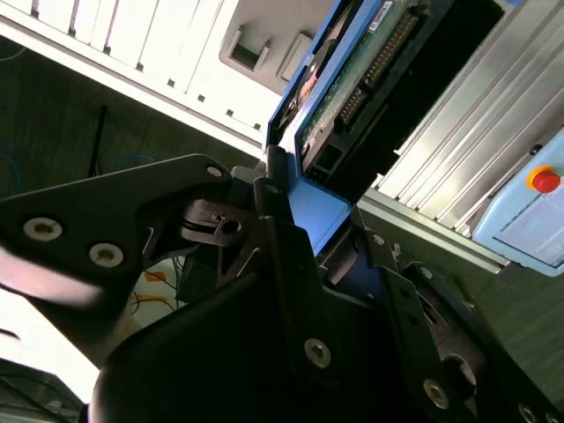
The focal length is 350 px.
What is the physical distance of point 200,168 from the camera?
0.355ft

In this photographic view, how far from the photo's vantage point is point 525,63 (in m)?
0.428

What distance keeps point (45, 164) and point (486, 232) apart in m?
1.552

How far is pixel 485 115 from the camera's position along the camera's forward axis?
0.462m

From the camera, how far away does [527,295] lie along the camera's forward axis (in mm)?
1854

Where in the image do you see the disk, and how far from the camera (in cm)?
(370, 52), 12.1 cm

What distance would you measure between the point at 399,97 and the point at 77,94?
142.5 cm

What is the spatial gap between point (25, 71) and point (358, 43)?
1.470m

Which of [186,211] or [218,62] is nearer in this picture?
[186,211]

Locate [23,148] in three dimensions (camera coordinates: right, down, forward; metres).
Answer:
(-1.015, -0.241, 1.357)

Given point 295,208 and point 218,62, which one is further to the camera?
point 218,62

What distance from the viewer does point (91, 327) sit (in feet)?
0.220

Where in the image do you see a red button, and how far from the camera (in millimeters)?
[545,181], 447 millimeters

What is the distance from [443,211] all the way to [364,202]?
0.131 metres

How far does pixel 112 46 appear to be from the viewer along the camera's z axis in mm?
409

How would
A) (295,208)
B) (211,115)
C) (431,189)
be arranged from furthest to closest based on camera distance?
(431,189)
(211,115)
(295,208)

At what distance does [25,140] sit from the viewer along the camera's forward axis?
4.395 ft

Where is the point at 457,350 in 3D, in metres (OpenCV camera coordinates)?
(0.053, 0.042, 0.104)

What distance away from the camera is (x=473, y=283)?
1794mm
